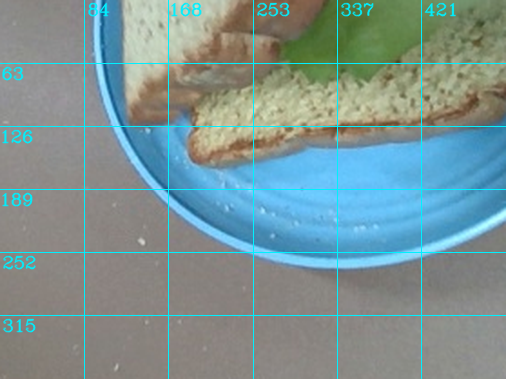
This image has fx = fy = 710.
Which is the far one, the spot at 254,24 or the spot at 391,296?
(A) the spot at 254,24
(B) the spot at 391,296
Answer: (B) the spot at 391,296
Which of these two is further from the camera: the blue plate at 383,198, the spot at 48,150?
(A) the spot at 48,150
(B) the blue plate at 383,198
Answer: (A) the spot at 48,150
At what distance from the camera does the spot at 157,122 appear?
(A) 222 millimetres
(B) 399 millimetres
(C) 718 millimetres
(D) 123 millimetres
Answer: (A) 222 millimetres
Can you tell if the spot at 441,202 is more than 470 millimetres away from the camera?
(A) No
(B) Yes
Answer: (A) No
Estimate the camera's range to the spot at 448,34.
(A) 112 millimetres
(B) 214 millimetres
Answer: (B) 214 millimetres
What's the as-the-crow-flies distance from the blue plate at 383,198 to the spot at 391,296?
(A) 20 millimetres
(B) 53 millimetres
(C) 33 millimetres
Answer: (C) 33 millimetres
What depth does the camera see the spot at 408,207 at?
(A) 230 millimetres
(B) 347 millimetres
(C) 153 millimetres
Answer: (A) 230 millimetres
